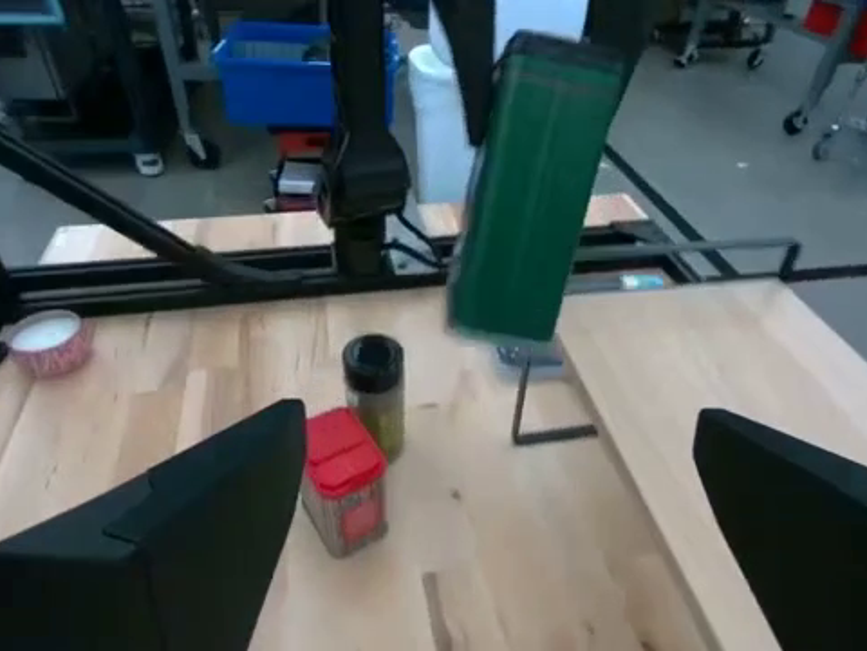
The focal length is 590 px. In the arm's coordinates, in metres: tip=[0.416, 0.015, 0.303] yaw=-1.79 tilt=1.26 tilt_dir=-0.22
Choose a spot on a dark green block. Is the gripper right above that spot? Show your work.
Dark green block: pixel (528, 190)
Spot straight below the gripper: below the picture
Error right in the picture: about 0.010 m
Error up in the picture: about 0.073 m
Picture right, in the arm's axes = (cos(yaw), sin(yaw)) = (cos(-1.79), sin(-1.79)) = (-0.217, -0.976)
Picture up, in the arm's axes = (-sin(yaw), cos(yaw)) = (0.976, -0.217)
Move = error right * picture right + error up * picture up = 0.010 * (-0.217, -0.976) + 0.073 * (0.976, -0.217) = (0.069, -0.026) m
Goal = tip + move = (0.416, 0.015) + (0.069, -0.026) = (0.485, -0.011) m
Length of the move = sqrt(0.069^2 + (-0.026)^2) = 0.074 m
Lined up (within 0.02 m)? 0.074 >= 0.02, so no
